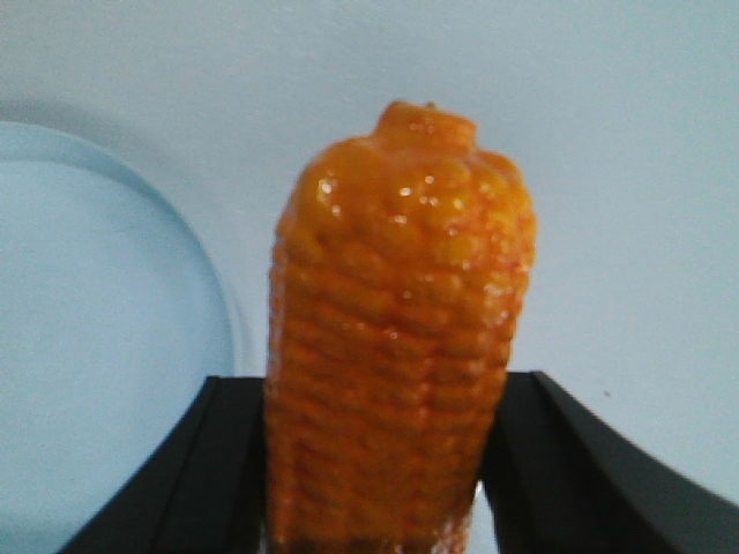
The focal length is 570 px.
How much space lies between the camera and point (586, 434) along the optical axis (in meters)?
0.087

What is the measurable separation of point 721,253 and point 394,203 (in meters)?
0.218

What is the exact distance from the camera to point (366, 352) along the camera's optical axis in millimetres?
83

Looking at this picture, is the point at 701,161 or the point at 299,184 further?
the point at 701,161

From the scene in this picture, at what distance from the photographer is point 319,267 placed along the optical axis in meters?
0.082

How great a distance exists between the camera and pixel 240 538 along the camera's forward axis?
0.266 feet

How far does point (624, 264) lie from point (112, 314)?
0.218 metres

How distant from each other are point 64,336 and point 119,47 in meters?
0.124

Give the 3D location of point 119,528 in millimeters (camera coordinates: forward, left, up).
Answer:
(72, 31, -33)

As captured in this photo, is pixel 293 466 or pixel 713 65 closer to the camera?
pixel 293 466

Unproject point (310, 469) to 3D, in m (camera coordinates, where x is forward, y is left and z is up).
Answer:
(0.090, 0.009, -0.032)

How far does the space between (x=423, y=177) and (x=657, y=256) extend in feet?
0.649

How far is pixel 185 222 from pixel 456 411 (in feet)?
0.596

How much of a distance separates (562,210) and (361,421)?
183 millimetres

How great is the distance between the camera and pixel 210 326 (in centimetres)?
24.4

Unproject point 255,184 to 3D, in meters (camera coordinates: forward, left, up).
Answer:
(0.242, 0.047, 0.034)

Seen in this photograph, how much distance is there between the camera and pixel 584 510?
7.9cm

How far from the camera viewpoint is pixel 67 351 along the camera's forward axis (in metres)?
0.245

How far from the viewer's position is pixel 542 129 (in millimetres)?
240

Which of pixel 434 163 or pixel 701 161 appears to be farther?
pixel 701 161

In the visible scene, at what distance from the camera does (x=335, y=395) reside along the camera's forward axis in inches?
3.37
